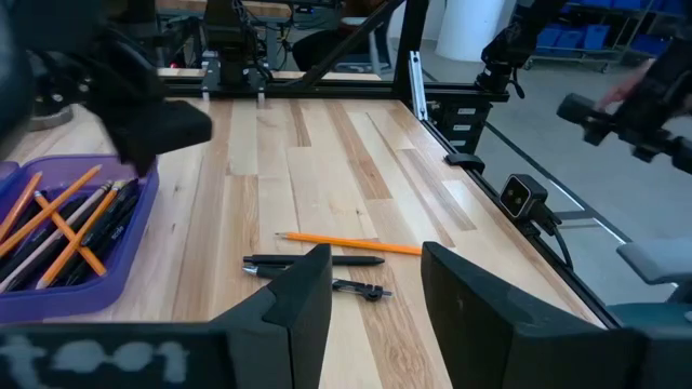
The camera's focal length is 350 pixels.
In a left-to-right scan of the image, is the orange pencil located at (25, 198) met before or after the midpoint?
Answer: before
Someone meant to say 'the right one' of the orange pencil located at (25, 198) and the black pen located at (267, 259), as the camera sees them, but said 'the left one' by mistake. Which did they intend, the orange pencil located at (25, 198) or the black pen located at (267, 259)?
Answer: the black pen
